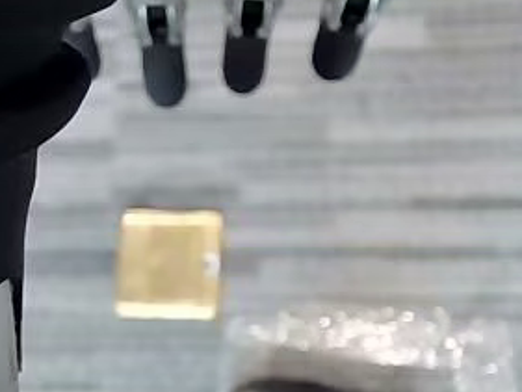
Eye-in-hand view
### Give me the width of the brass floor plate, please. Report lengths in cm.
11.8 centimetres

